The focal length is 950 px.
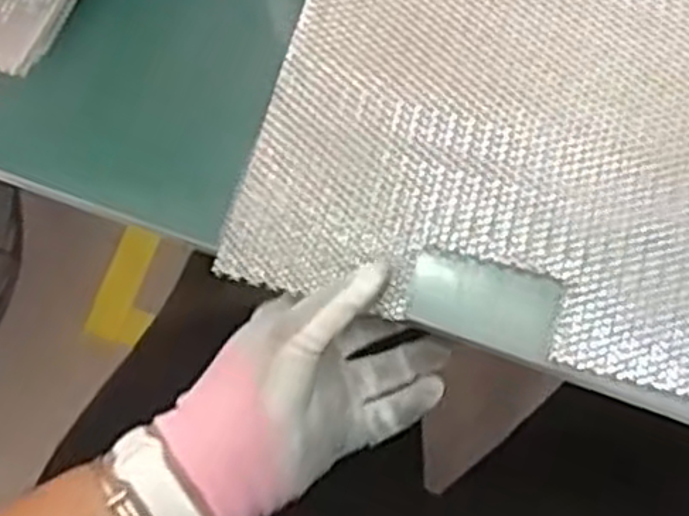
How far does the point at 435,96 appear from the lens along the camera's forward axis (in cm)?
51.3

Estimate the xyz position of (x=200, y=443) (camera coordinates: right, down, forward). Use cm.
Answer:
(-6.3, 8.0, 44.9)

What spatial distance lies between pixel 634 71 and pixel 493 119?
0.087 meters

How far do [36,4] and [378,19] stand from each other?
0.593 feet

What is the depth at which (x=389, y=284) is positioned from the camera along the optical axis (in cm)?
49.1

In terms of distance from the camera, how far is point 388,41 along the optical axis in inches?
20.43

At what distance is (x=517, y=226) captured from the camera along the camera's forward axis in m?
0.497

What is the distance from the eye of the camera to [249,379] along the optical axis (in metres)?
0.453

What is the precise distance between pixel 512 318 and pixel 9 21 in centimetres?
30.3

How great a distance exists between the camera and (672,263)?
486 mm

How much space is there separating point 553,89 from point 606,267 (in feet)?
0.340

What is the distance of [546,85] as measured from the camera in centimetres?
51.6

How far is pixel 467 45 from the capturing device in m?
0.520

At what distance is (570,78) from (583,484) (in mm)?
310

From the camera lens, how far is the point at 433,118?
1.671 feet

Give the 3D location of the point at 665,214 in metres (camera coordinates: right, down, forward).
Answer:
(0.170, -0.023, 0.492)

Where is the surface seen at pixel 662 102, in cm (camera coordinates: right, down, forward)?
(17.7, -8.6, 50.9)

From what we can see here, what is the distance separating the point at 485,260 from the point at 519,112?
85 millimetres
